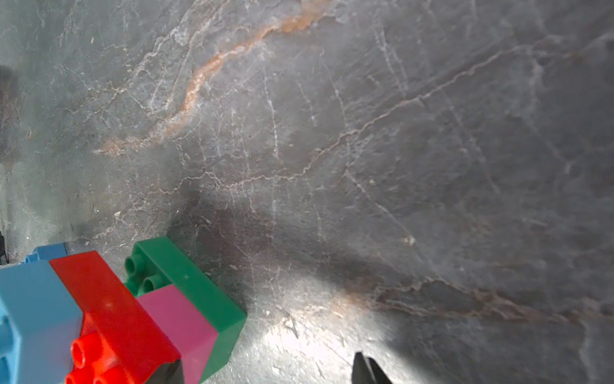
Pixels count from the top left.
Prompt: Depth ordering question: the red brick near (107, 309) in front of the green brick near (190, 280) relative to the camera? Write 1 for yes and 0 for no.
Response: 1

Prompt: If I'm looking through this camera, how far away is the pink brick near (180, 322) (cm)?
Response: 12 cm

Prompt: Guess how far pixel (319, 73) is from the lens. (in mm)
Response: 117 mm

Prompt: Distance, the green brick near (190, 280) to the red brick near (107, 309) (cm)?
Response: 4 cm

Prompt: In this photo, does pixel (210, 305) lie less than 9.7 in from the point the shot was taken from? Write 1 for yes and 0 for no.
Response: 1

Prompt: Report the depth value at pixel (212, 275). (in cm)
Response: 15 cm

